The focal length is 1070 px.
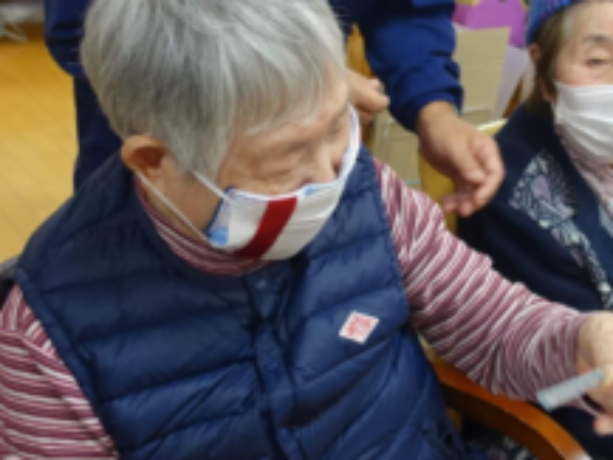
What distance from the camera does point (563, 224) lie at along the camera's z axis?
5.62 feet

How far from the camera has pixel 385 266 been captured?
1.44 meters

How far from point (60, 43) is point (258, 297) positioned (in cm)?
59

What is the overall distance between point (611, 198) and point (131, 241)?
882mm

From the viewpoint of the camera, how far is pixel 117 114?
4.20 feet

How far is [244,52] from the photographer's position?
46.8 inches

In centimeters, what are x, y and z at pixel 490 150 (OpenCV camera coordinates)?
(29, -13, 168)

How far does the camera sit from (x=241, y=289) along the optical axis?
1.32 meters

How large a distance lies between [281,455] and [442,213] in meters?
0.49

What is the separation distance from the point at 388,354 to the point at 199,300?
0.92 ft

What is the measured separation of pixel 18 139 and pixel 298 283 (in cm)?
338

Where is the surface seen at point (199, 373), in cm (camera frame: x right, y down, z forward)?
(-12, 16, 129)

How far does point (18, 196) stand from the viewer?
13.1 ft

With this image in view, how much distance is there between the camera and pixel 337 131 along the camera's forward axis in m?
1.31

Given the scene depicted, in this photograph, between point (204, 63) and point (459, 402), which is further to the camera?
point (459, 402)

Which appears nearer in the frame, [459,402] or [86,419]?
[86,419]

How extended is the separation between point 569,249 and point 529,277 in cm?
8

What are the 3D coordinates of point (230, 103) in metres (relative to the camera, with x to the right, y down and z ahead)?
(-0.08, -0.14, 1.20)

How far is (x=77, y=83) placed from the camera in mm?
1757

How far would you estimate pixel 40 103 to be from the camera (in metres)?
4.94
